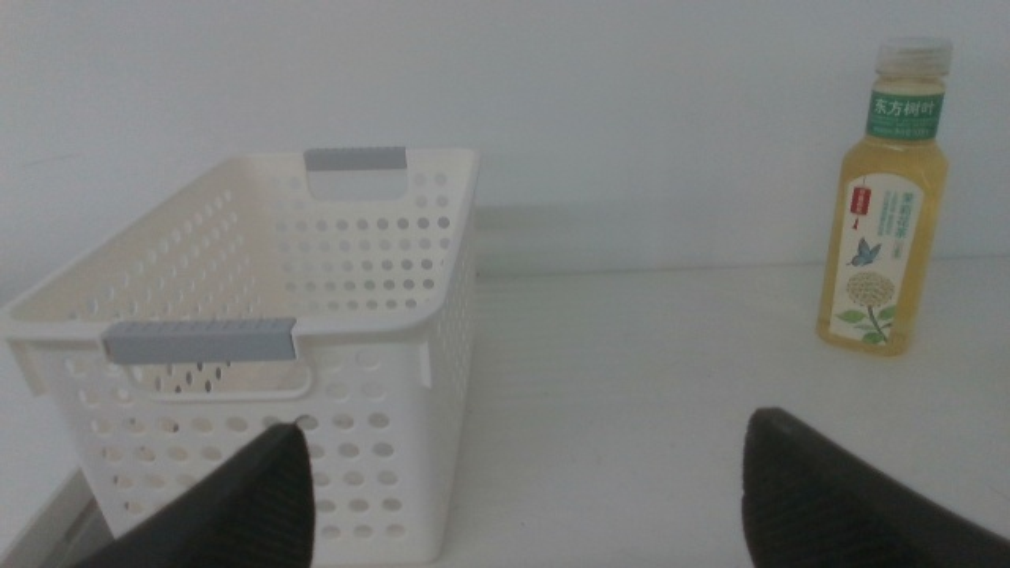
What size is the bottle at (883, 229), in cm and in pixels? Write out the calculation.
Physical size ≈ 20.7 cm
Endpoints: (863, 351), (915, 38)
Size in pixels = √((915 − 863)² + (351 − 38)²) = 317 px
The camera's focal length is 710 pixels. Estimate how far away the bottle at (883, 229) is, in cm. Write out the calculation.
Depth = focal length × physical size / size in pixels = 710 × 20.7 / 317 = 46.4 cm
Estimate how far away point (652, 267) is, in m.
0.666
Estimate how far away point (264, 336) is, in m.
0.262
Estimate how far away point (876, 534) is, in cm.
8.1
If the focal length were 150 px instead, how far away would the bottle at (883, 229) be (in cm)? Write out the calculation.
Depth = focal length × physical size / size in pixels = 150 × 20.7 / 317 = 9.8 cm
